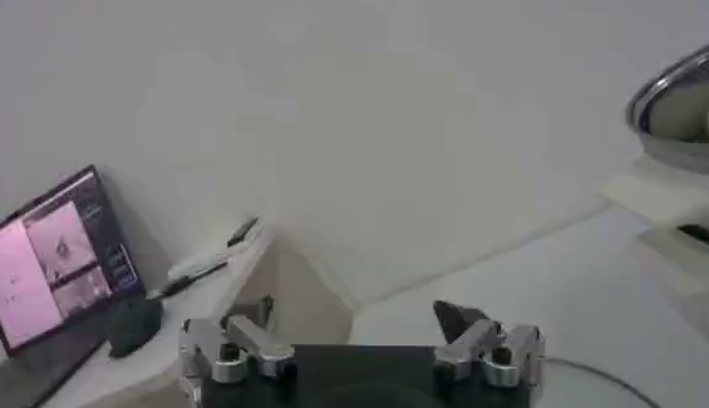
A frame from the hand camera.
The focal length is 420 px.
Next: the surface at (221, 195) or the surface at (673, 222), which is closer to the camera? Tell me briefly.
The surface at (673, 222), it seems.
Estimate depth: the surface at (493, 106). Use metres. Tell me briefly.
Approximately 0.608 meters.
Need depth of the surface at (520, 168) from the camera. Use metres. Answer in a sentence.
It's roughly 0.633 meters from the lens.
How far does the surface at (133, 163) lie from the point of view of this shot? Use metres. Answer in a sentence.
It's about 0.697 meters away.
